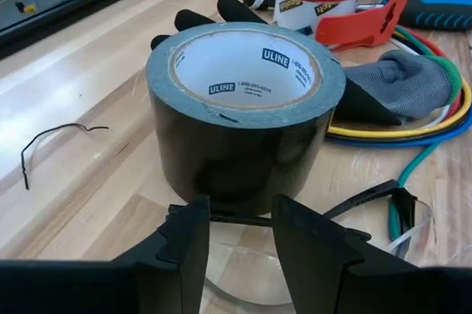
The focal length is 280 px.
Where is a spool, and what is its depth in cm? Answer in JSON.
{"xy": [246, 79], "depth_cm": 20.1}
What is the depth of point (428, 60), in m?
0.218
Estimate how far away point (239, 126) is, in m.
0.119
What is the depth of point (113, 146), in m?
0.212
